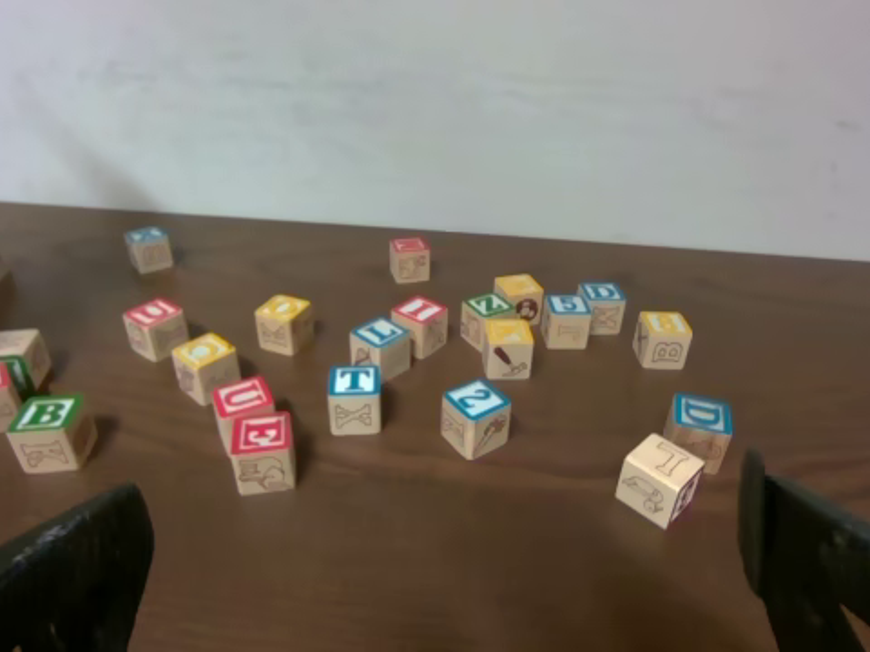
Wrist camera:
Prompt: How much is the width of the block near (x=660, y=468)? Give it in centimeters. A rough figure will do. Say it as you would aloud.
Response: four centimetres

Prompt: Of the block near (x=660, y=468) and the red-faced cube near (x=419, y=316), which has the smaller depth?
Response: the block

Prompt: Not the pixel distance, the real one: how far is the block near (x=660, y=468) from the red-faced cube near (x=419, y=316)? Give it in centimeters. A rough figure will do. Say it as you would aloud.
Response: nineteen centimetres

